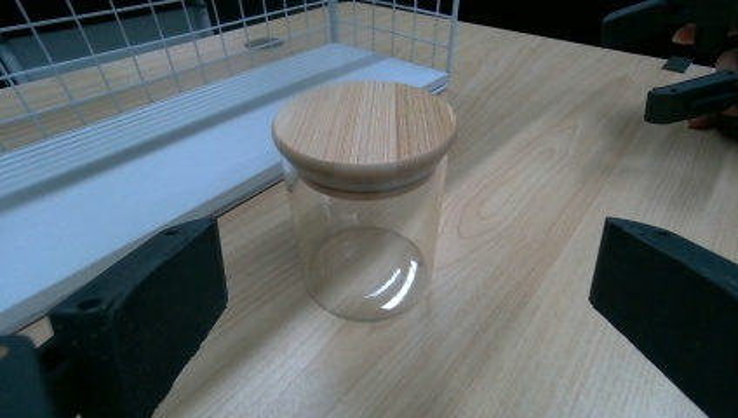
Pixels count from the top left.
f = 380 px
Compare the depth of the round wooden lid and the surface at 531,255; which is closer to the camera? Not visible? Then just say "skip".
The round wooden lid
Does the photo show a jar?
Yes
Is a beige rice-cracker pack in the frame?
No
